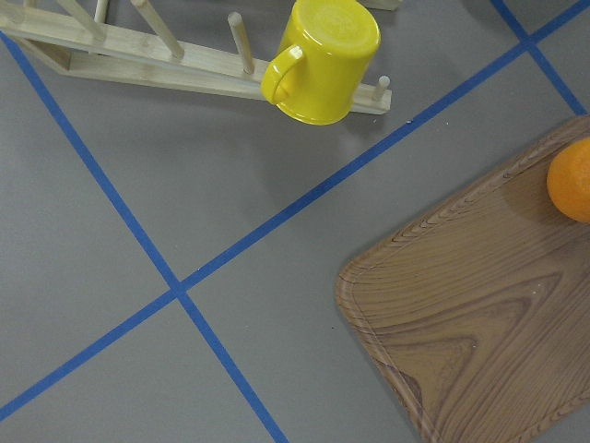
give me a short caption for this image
yellow mug on a wooden rack beside a tray

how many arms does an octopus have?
an octopus has eight arms.

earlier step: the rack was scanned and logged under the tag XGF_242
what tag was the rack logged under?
the rack was logged under the tag XGF_242.

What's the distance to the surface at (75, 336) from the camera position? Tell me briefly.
The surface at (75, 336) lies at roughly 397 mm from the camera.

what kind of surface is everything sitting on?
it's a plain grey surface marked with crossing blue lines.

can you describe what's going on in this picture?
a yellow mug hangs upside down on a light wooden peg rack near the top of the view. on the right there's a wood-grain tray with an orange, round fruit on it, partly cut off by the edge. blue lines cross the grey surface underneath.

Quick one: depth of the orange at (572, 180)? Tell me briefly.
The camera sees the orange at (572, 180) at a depth of 341 mm.

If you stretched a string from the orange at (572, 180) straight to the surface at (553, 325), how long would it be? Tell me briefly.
The orange at (572, 180) and the surface at (553, 325) are 132 mm apart.

